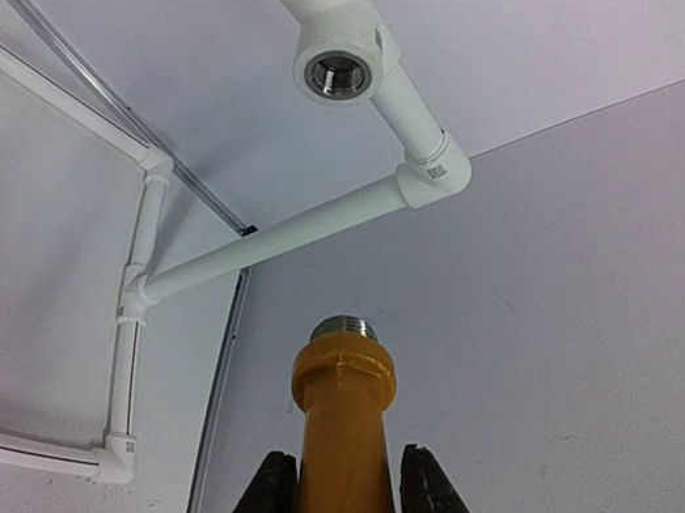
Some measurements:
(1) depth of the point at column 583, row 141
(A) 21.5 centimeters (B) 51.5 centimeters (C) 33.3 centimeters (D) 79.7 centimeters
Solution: (B)
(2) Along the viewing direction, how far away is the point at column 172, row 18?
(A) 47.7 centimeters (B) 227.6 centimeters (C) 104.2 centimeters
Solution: (A)
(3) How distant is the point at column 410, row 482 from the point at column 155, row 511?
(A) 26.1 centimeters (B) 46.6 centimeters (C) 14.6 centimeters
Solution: (B)
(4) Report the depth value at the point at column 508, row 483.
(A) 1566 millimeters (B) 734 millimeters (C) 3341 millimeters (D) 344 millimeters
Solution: (D)
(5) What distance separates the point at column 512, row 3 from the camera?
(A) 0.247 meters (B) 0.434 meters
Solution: (B)
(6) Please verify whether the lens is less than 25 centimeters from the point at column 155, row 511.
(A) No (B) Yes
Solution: (A)
